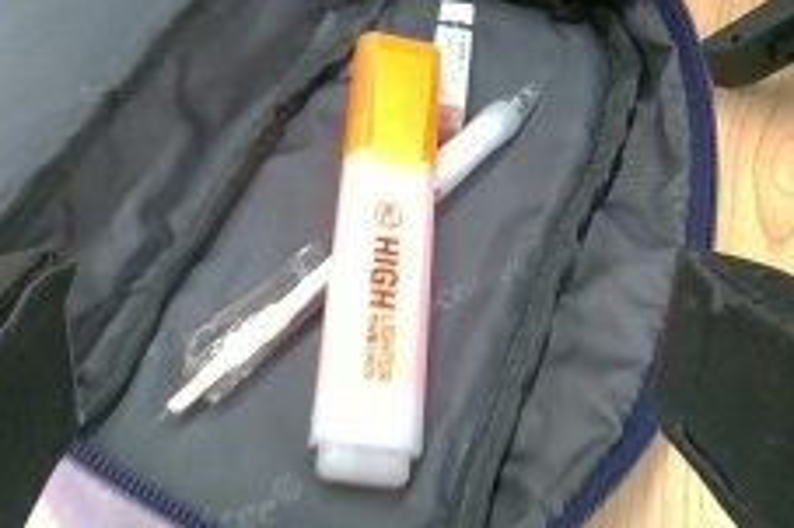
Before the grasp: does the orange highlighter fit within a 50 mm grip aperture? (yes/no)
Yes

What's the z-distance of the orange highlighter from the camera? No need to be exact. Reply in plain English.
The depth is 186 mm.

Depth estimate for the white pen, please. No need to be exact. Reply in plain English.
221 mm.

